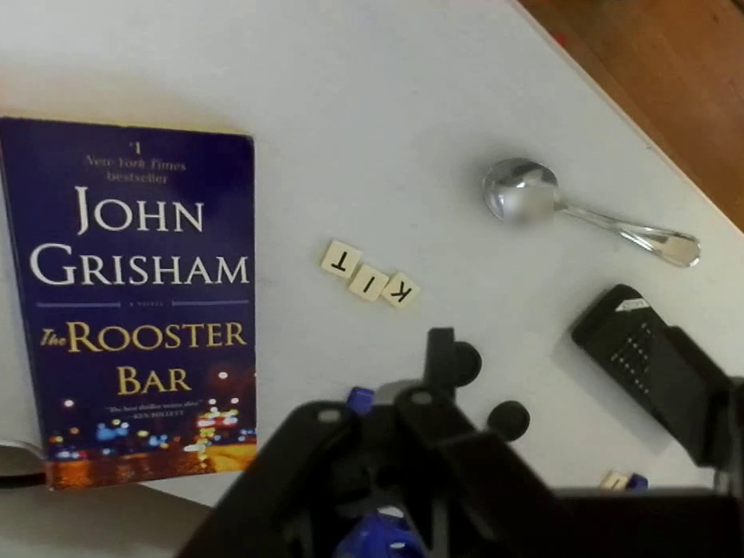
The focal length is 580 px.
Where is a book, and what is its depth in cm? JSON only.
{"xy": [130, 198], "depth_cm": 26.8}
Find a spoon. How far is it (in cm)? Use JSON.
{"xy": [522, 194], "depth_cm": 34.0}
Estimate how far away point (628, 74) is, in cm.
103.7
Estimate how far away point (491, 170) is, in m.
0.351
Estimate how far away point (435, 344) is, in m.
0.152
